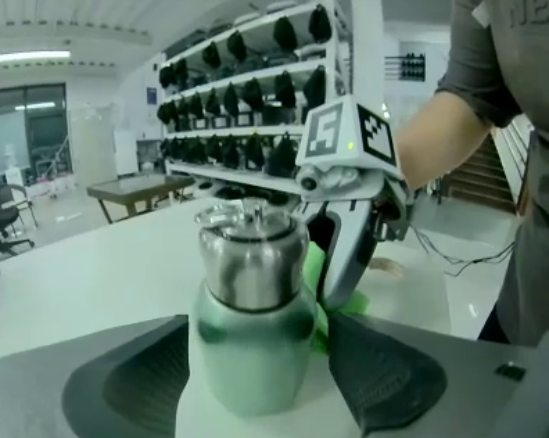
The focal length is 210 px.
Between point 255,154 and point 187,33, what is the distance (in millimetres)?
2691

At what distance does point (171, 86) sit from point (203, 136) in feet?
2.821

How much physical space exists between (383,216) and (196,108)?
6.680ft

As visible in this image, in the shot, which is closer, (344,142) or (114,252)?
(344,142)

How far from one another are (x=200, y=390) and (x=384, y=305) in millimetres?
219

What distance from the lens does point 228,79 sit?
1530mm

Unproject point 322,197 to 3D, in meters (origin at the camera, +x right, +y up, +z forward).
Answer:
(0.051, 0.023, 0.219)

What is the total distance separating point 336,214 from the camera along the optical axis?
7.78 inches

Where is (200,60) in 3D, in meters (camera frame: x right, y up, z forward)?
(-0.734, 1.627, 1.739)

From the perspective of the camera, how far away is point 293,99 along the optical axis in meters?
1.299

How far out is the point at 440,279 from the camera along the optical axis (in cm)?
27.8

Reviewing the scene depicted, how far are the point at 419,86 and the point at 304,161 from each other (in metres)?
7.868

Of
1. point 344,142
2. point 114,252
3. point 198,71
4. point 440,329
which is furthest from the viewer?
point 198,71

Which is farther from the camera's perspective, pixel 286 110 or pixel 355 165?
pixel 286 110

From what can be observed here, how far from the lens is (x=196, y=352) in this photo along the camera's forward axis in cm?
17.2

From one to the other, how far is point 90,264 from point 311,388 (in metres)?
0.346

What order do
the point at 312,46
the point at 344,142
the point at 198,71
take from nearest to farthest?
the point at 344,142, the point at 312,46, the point at 198,71

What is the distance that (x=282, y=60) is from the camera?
1.457 meters

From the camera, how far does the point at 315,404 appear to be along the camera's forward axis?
0.132 meters

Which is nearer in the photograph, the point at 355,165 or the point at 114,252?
the point at 355,165

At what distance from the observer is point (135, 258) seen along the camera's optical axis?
292 mm

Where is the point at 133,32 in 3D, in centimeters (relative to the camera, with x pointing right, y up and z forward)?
(-225.7, 307.8, 227.6)

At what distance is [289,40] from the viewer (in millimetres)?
1162
